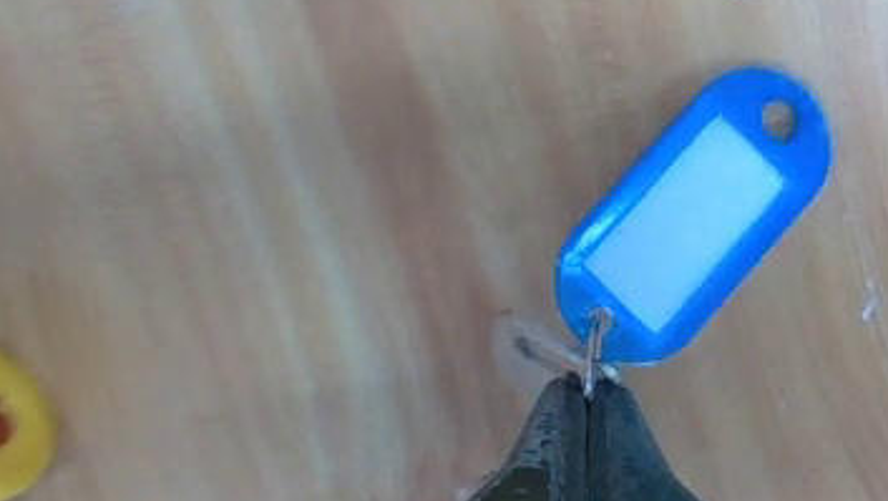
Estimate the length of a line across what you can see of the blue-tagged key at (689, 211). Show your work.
Real span ≈ 2.3 cm
Opposite edges: (634, 162), (752, 268)
Span in pixels = √((752 − 634)² + (268 − 162)²) = 159 px
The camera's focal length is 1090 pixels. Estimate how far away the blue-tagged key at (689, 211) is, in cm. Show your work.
Distance from the camera = focal length × real span ÷ span in pixels = 1090 × 2.3 ÷ 159 = 15.8 cm
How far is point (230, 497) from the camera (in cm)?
19.8
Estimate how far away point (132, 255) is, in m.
0.179
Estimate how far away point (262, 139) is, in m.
0.169
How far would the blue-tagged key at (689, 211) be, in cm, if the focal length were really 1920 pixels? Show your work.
Distance from the camera = focal length × real span ÷ span in pixels = 1920 × 2.3 ÷ 159 = 27.8 cm
